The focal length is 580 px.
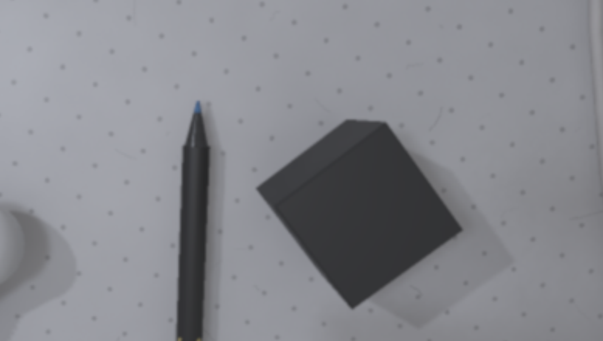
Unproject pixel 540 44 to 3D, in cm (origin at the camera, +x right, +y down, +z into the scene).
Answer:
(8.7, -4.8, 24.7)

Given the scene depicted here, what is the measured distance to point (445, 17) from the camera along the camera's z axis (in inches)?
9.38

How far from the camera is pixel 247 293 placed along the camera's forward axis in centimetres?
23.4

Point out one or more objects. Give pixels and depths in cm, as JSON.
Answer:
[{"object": "block", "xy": [360, 208], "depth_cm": 19.3}, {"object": "pen", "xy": [192, 244], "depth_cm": 21.6}]

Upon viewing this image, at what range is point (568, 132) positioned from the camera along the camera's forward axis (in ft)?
0.833

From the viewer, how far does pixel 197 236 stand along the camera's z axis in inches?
8.51

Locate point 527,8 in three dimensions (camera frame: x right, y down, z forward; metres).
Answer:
(0.082, -0.061, 0.245)

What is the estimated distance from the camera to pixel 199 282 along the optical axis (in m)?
0.219

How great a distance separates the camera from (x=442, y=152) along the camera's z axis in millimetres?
244

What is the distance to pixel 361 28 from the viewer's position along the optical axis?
0.761ft

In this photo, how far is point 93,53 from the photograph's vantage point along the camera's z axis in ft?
0.691
